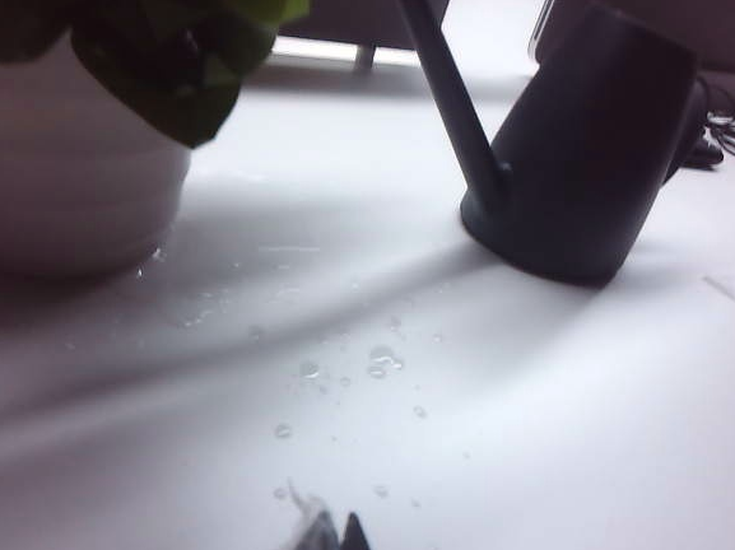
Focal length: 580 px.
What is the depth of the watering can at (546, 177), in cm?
40.2
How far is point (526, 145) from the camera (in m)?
0.405
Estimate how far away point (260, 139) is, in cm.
49.1
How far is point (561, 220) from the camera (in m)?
0.412
